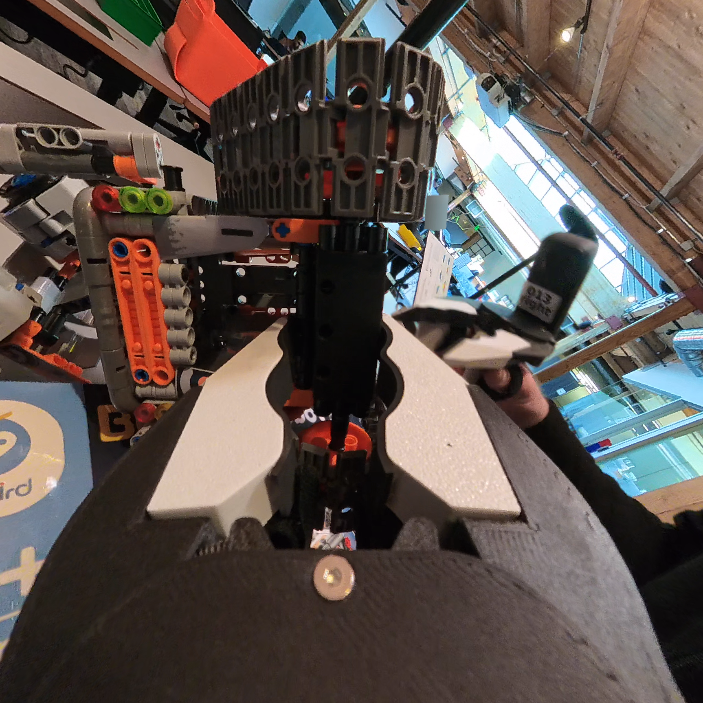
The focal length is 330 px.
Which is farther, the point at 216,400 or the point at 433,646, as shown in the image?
the point at 216,400

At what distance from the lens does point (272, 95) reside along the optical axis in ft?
0.29

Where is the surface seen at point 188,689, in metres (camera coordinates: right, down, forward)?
(-0.020, 0.040, 0.039)

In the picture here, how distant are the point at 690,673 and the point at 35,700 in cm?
33.9

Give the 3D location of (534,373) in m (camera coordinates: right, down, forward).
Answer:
(2.597, 0.299, 4.848)

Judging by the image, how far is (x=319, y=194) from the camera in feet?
0.29

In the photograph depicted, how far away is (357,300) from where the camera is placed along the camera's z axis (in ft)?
0.37

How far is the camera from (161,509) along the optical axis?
61 millimetres

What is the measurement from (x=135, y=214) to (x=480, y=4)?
714.5 centimetres

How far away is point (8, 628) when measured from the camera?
9.4cm

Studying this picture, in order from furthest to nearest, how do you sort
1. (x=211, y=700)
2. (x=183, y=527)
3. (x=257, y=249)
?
(x=257, y=249), (x=183, y=527), (x=211, y=700)

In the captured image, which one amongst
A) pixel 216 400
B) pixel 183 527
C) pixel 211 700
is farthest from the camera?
pixel 216 400

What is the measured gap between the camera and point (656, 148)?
13.177 ft

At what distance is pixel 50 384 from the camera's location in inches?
5.37

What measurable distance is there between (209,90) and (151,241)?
6.084 feet

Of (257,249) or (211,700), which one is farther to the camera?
(257,249)

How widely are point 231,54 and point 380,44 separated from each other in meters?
1.85

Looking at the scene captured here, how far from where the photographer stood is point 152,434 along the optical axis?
0.07 metres

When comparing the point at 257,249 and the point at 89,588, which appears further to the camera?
the point at 257,249

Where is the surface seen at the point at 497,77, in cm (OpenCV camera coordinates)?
(198.6, -380.2, 461.2)

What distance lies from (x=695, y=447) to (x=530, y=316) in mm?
5511

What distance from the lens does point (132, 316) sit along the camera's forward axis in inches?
4.53
